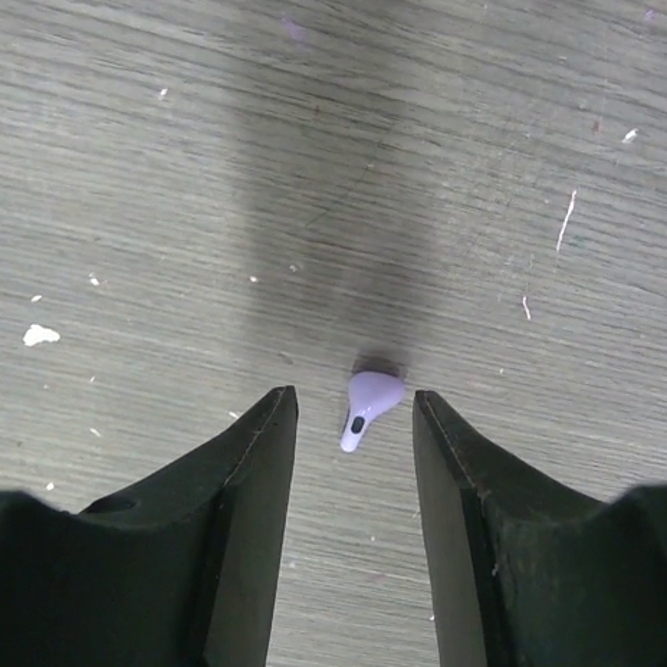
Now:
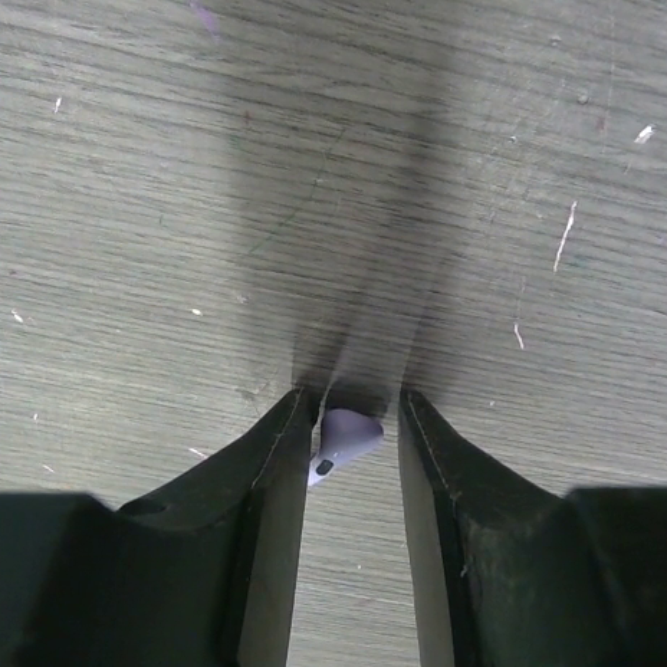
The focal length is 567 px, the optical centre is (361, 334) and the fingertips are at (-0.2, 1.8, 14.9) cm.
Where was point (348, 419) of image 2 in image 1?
[377, 381]
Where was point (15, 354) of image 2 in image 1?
[85, 316]
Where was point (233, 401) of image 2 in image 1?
[274, 365]
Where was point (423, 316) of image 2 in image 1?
[446, 288]
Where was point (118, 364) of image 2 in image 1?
[177, 327]
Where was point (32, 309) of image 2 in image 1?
[108, 274]
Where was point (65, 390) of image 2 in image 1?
[124, 352]
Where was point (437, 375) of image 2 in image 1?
[456, 343]
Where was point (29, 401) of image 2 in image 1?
[89, 363]
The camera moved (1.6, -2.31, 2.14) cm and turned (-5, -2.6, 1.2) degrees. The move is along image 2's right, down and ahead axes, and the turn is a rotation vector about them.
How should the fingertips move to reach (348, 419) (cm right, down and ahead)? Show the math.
Same point in image 1: (377, 381)
Lens distortion: small
With the camera's turn undone = (377, 381) rotated by (5, 2.6, -1.2) degrees = (403, 331)
Disparity in y = 331 - 419 = -88 px
Pixels from centre = 331 - 334 = -3 px
Depth = (focal length · move down - pixels from centre · move ahead) / disparity = (567 · (-2.31) - (-3) · 2.14) / (-88) = (-1309.77 - (-6.42)) / (-88) = -1303.35 / (-88) = 14.8 cm
Right of the camera = (x - centre x) · depth / focal length = (348 - 361) · 14.8 / 567 = -0.3 cm
Down from the camera = (y - centre y) · depth / focal length = (419 - 334) · 14.8 / 567 = 2.2 cm
From the fingertips = (right, down, depth) - fingertips = (-0.3, 2.2, 14.8) - (-0.2, 1.8, 14.9) = (-0.1, 0.4, -0.1) cm
If I closed now, would that point be between the fingertips? yes
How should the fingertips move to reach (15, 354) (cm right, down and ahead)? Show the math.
Same point in image 1: (85, 316)
Lens distortion: small
With the camera's turn undone = (85, 316) rotated by (5, 2.6, -1.2) degrees = (114, 273)
Disparity in x = 114 - 15 = 99 px
Pixels from centre = 114 - 361 = -247 px
Depth = (focal length · move right - pixels from centre · move ahead) / disparity = (567 · 1.6 - (-247) · 2.14) / 99 = (907.2 - (-528.58)) / 99 = 1435.78 / 99 = 14.5 cm
Right of the camera ≈ -9.0 cm
Down from the camera ≈ 0.5 cm
From the fingertips = (right, down, depth) - fingertips = (-9.0, 0.5, 14.5) - (-0.2, 1.8, 14.9) = (-8.8, -1.3, -0.4) cm
If I closed now, would that point be between the fingertips? no
